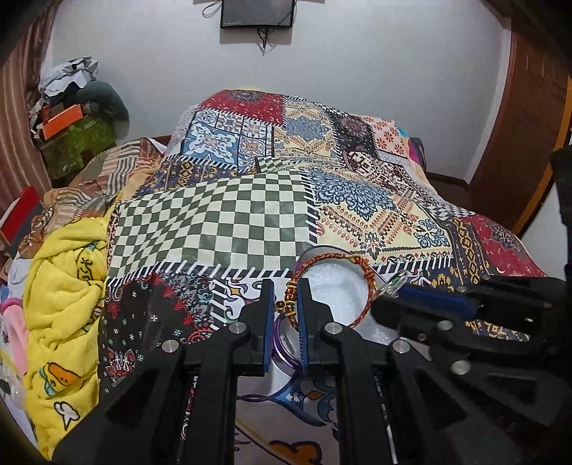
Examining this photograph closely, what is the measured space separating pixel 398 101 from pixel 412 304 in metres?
1.62

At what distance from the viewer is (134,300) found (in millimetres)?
163

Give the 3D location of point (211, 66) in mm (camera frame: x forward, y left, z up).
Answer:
(994, 455, 989)

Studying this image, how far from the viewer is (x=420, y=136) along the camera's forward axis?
1.39 m

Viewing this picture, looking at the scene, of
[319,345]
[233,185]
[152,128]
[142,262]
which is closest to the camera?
[319,345]

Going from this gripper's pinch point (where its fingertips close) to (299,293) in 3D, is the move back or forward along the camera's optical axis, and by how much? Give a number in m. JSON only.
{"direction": "back", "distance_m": 0.022}

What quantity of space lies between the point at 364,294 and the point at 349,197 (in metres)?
0.12

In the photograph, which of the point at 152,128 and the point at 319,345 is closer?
the point at 319,345

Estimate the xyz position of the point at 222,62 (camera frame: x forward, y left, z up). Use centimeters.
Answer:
(98.5, 38.2, 100.5)

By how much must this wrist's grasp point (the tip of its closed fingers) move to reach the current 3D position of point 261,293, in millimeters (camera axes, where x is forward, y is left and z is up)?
(-25, 12, 4)

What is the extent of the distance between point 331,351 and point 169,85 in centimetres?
155.4

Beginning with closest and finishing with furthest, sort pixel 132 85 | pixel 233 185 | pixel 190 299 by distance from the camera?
pixel 190 299 < pixel 233 185 < pixel 132 85

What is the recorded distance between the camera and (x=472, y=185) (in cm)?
155.4

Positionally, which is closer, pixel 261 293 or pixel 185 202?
pixel 261 293

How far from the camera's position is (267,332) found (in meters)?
0.08

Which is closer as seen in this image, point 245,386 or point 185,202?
point 245,386

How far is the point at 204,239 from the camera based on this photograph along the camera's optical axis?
7.46 inches

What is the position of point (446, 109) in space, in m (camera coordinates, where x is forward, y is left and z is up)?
(1.196, -1.260, 0.953)

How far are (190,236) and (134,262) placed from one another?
0.246 ft

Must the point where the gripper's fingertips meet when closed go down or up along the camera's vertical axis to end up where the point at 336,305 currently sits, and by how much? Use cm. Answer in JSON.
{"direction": "down", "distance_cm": 2.0}

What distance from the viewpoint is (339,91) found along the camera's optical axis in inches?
46.26

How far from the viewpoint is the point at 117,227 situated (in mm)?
226

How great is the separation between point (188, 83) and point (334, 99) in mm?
940

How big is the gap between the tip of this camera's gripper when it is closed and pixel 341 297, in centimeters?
5.3

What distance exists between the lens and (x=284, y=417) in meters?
0.10

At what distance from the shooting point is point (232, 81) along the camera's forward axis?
1.09 metres

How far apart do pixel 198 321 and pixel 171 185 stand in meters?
0.30
